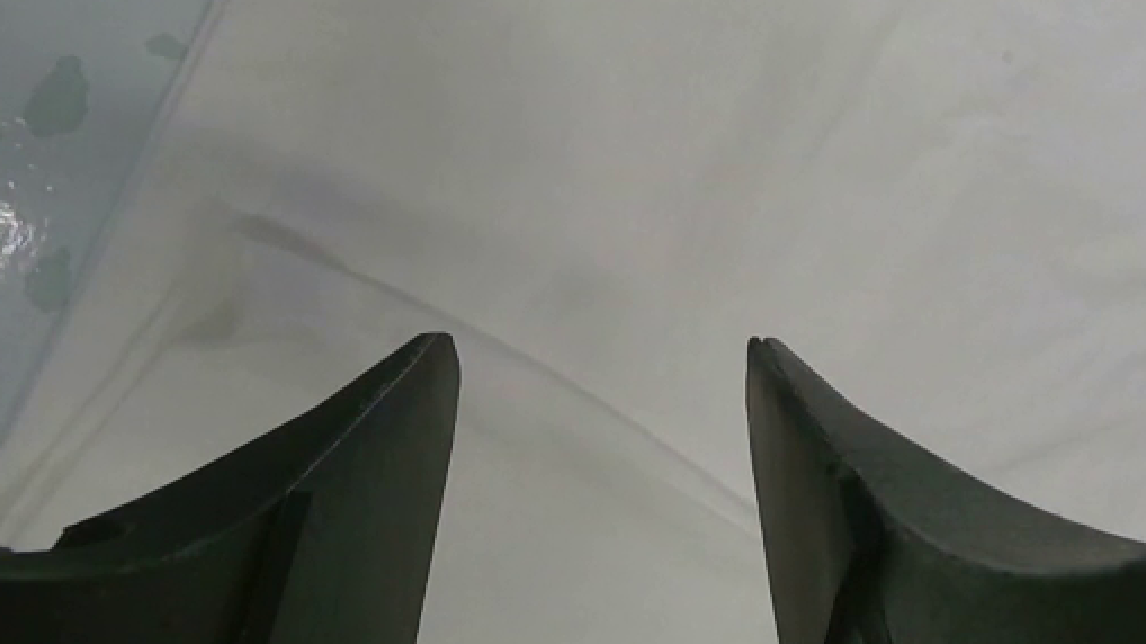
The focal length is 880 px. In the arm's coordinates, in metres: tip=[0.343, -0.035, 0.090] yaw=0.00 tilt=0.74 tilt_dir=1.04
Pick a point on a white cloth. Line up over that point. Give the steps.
White cloth: at (840, 7)
Spot straight below the gripper: (473, 241)
Offset right in the image ≈ 0.110 m
Offset up in the image ≈ 0.058 m
Image right, in the arm's axes = (cos(yaw), sin(yaw)) = (cos(0.00), sin(0.00)) = (1.000, 0.000)
Image up, in the arm's axes = (-sin(yaw), cos(yaw)) = (0.000, 1.000)
Move = offset right × image right + offset up × image up = 0.110 × (1.000, 0.000) + 0.058 × (0.000, 1.000) = (0.110, 0.058) m
New position = tip + move = (0.343, -0.035) + (0.110, 0.058) = (0.453, 0.023) m
Length of the move = √(0.110² + 0.058²) = 0.124 m
Already lined up (within 0.02 m)? 0.124 ≥ 0.02, so no
